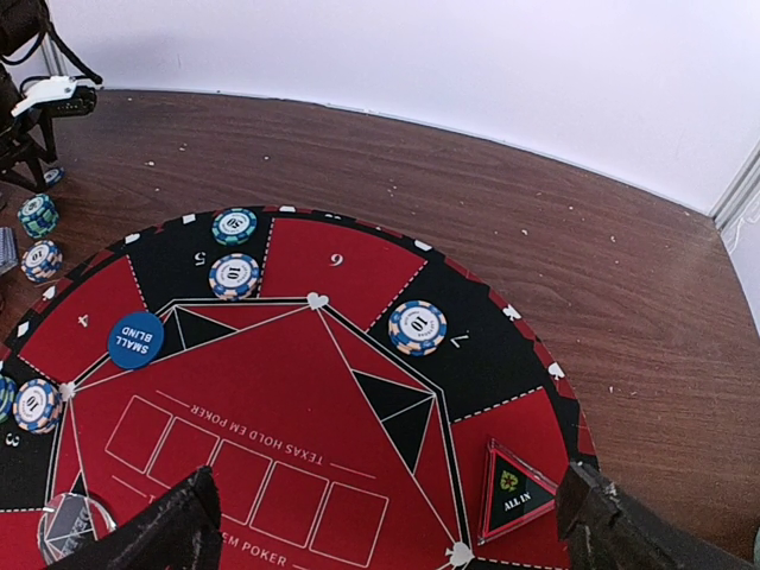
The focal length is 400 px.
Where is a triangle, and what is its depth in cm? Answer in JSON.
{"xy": [388, 398], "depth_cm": 25.9}
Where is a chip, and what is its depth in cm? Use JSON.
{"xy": [233, 228], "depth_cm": 33.0}
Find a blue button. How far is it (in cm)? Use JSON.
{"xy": [135, 339], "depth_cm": 25.7}
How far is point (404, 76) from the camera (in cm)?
47.4
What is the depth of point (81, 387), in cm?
22.8
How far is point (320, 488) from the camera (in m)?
0.22
